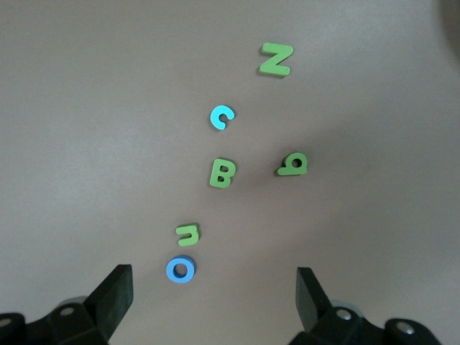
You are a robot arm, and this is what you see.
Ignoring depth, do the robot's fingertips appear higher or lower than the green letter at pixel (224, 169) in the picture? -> Lower.
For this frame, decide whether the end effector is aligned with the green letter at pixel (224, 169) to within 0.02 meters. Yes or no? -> No.
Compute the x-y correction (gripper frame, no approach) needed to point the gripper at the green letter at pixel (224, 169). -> Right: 0.001 meters and up: 0.056 meters.
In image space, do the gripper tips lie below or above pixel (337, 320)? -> Above.
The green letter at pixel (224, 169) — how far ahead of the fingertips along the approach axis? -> Approximately 0.156 meters.
